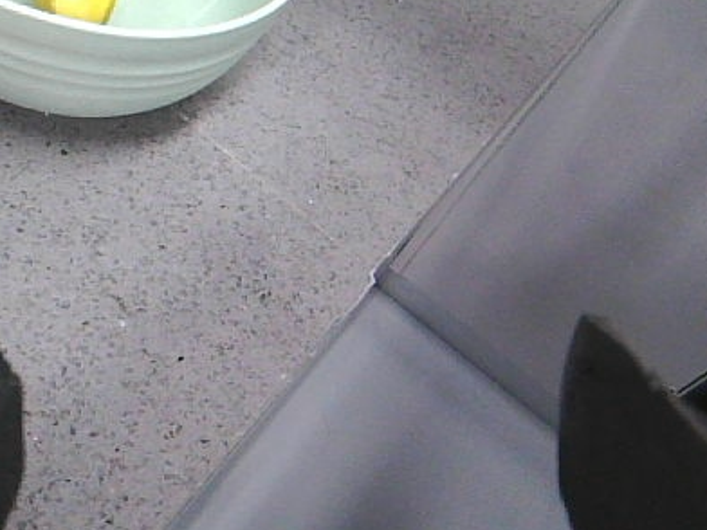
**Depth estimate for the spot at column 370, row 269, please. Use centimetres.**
41.5 cm or so.

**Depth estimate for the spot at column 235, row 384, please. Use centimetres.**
35.4 cm or so.

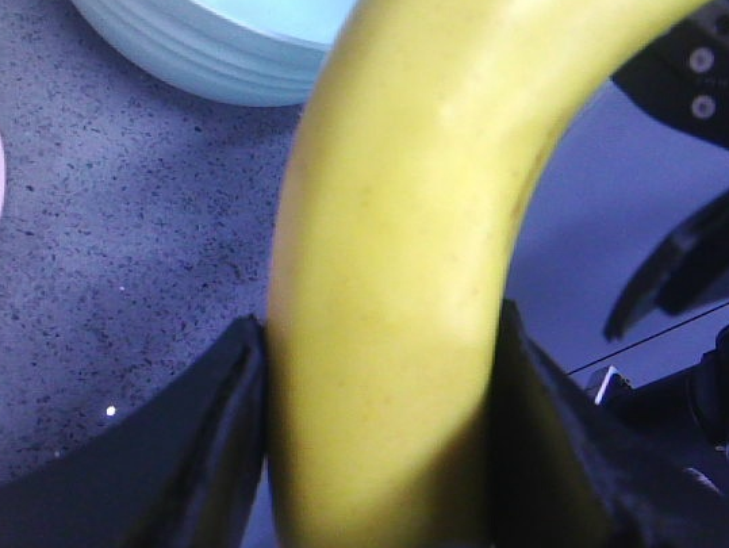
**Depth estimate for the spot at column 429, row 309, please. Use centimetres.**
9.6 cm or so.

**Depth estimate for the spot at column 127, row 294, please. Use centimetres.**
28.3 cm or so.

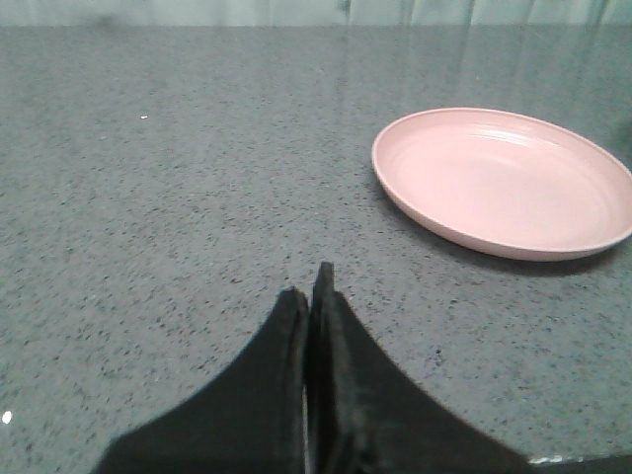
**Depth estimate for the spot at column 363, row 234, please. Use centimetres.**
34.7 cm or so.

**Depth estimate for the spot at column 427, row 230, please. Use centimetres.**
35.3 cm or so.

